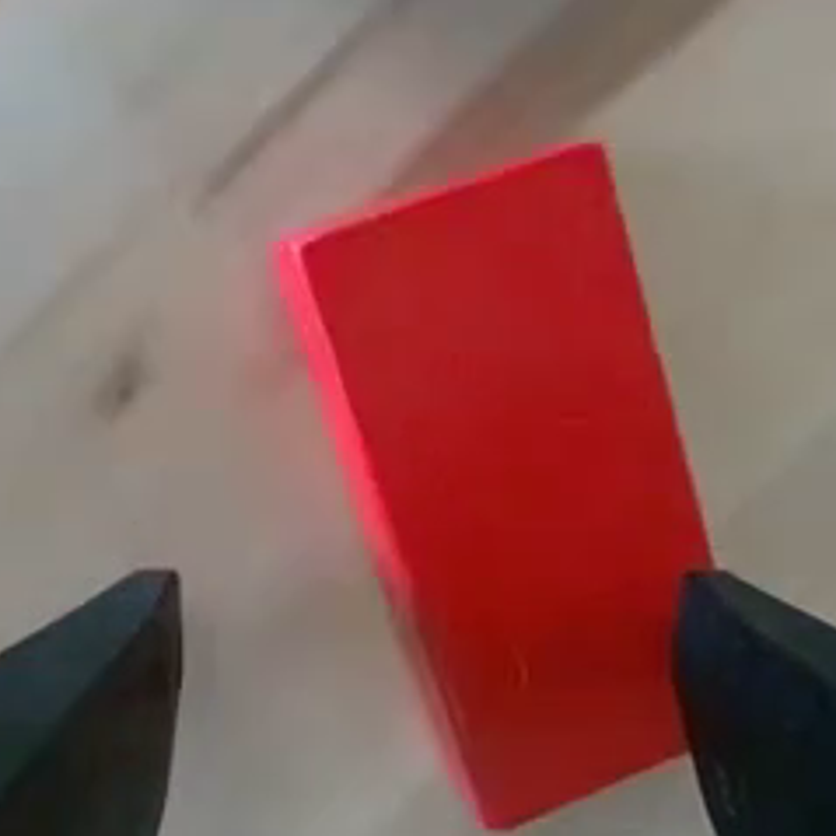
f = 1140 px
Q1. Length of the red block at pixel column 463, row 299?
A1. 57 mm

Q2. What gripper opening do I need for the red block at pixel column 463, row 299?
A2. 29 mm

